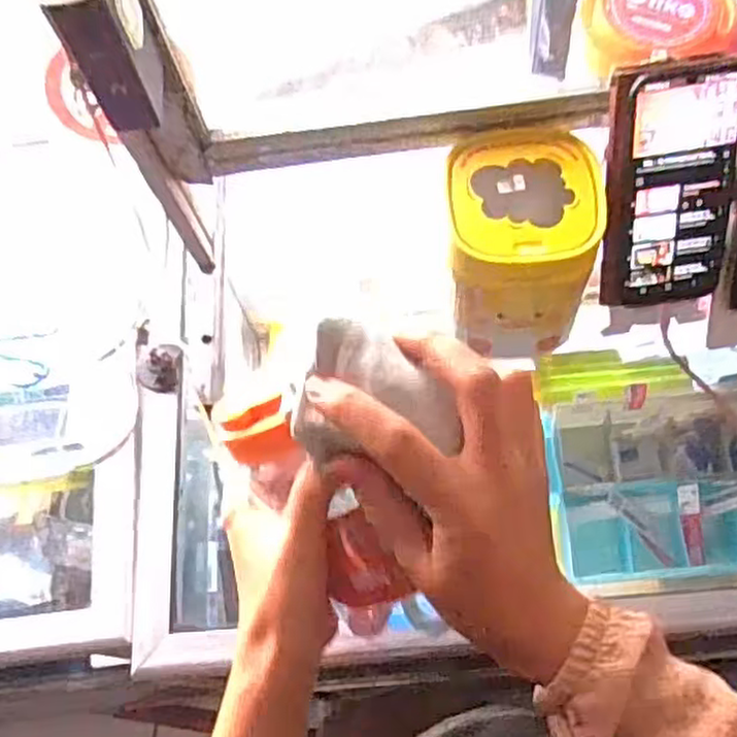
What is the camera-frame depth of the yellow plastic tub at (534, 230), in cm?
53.7
